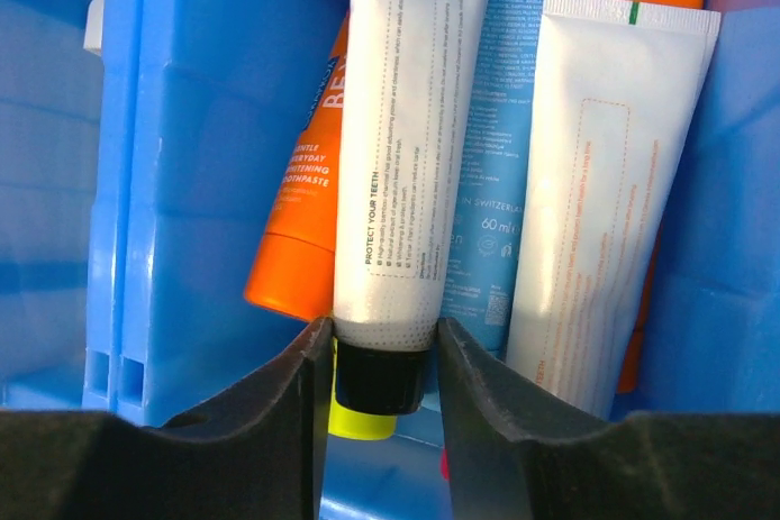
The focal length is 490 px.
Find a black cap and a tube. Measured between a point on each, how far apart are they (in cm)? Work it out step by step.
Black cap: pixel (380, 376), depth ≈ 13.6 cm
Tube: pixel (413, 44), depth ≈ 12.3 cm
Offset across the image ≈ 8.7 cm
Depth offset = 13.6 - 12.3 = 1.3 cm
Straight-line distance = √(offset across the image² + depth offset²) = √(8.7² + 1.3²) = 8.8 cm
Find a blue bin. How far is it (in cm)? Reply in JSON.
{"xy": [36, 249], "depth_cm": 24.3}
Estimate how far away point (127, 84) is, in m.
0.123
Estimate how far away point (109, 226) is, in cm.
12.7
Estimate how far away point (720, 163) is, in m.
0.120
